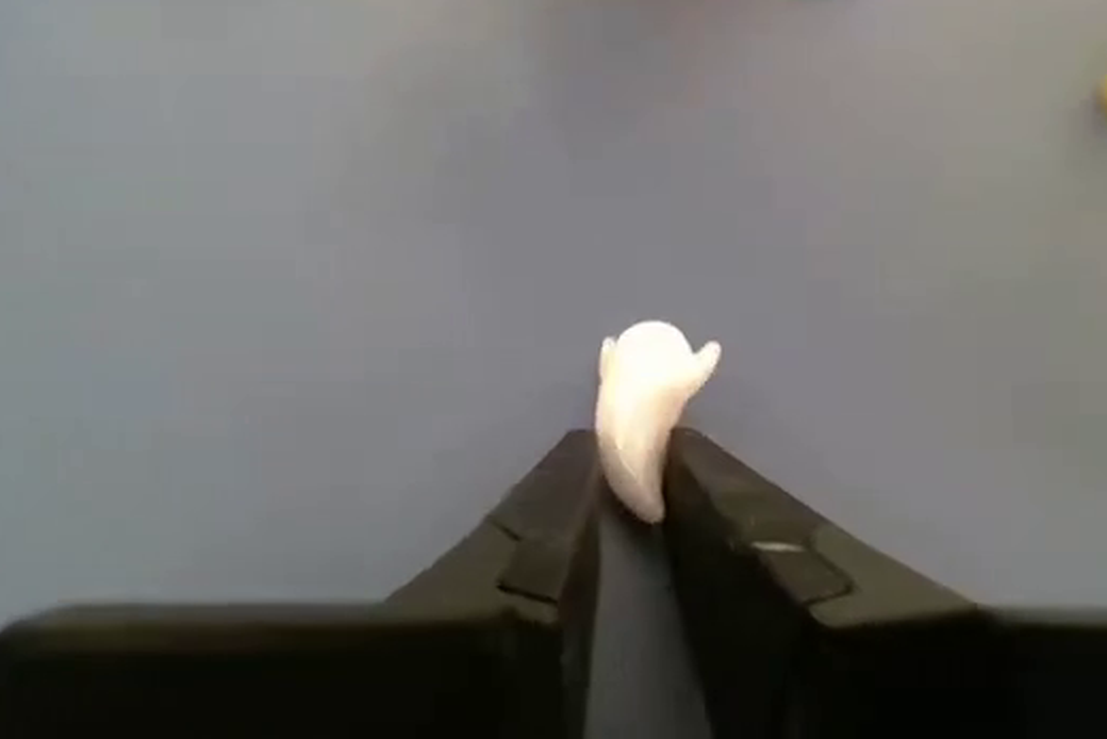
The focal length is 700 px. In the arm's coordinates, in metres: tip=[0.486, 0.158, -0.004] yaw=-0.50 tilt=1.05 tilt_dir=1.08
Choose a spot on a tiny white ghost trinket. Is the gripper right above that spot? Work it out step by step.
Tiny white ghost trinket: at (650, 409)
Going straight down, the gripper lands at: (634, 479)
Error right in the image: about 0.003 m
Error up in the image: about 0.009 m
Image right, in the arm's axes = (cos(yaw), sin(yaw)) = (cos(-0.50), sin(-0.50)) = (0.878, -0.479)
Image up, in the arm's axes = (-sin(yaw), cos(yaw)) = (0.479, 0.878)
Move = error right * image right + error up * image up = 0.003 * (0.878, -0.479) + 0.009 * (0.479, 0.878) = (0.007, 0.006) m
New position = tip + move = (0.486, 0.158) + (0.007, 0.006) = (0.493, 0.164) m
Distance to move = sqrt(0.007^2 + 0.006^2) = 0.009 m
Lined up (within 0.02 m)? 0.009 < 0.02, so yes
